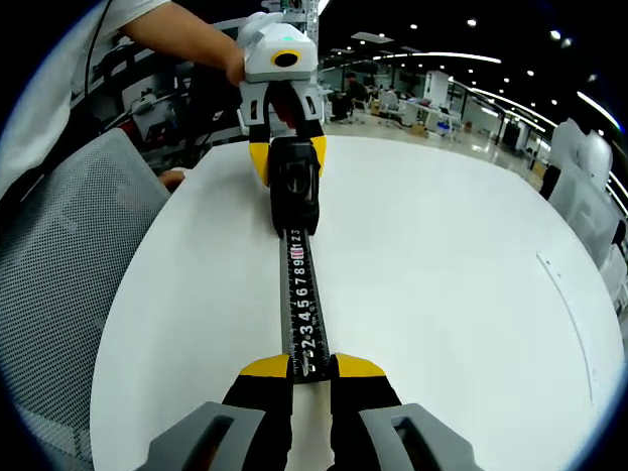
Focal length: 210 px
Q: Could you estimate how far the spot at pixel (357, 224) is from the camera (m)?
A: 0.238 metres.
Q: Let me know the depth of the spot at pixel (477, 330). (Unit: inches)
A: 5.0 inches.
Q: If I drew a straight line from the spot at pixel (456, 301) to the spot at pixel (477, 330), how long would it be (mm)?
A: 34 millimetres.
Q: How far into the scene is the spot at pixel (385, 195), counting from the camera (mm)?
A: 294 millimetres.
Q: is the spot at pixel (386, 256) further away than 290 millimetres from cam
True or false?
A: False.
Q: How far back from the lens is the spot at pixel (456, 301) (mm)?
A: 151 millimetres.
